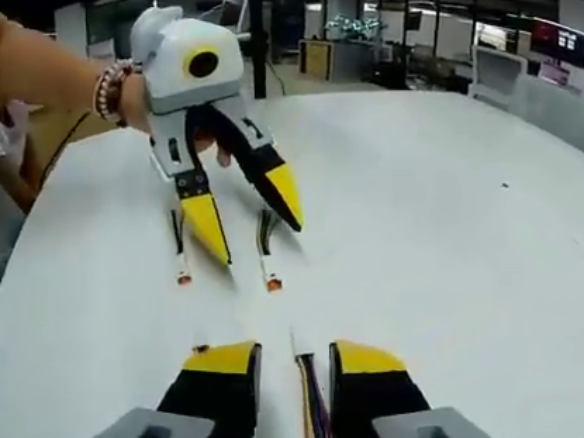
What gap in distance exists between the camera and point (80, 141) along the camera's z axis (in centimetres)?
47.6

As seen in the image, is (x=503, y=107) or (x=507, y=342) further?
(x=503, y=107)

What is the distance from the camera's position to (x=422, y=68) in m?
4.152

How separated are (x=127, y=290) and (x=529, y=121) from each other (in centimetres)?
109.6

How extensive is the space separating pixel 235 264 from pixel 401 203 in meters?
0.176

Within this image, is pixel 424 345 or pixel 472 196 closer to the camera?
pixel 424 345

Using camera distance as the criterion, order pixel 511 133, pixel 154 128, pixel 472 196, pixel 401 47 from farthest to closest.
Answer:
pixel 401 47, pixel 511 133, pixel 472 196, pixel 154 128

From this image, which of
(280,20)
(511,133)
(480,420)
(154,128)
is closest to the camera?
(480,420)

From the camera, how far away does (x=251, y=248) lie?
0.767ft

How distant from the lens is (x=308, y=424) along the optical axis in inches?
4.89

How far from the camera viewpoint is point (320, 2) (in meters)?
4.933

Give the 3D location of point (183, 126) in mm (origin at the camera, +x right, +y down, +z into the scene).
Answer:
(-84, -72, 212)

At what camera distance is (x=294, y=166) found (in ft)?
1.153

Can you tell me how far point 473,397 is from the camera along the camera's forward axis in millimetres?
125

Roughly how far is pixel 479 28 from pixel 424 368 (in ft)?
18.179

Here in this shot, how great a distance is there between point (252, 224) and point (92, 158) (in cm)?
33.9

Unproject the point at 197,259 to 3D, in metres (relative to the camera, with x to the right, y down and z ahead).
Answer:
(-0.073, 0.032, 0.222)

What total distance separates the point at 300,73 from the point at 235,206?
544.6cm

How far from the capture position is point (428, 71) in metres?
4.074

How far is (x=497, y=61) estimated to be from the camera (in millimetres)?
1487

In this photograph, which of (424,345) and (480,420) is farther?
(424,345)

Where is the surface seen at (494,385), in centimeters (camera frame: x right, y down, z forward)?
(12.3, 10.1, 12.8)

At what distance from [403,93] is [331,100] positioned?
284 millimetres
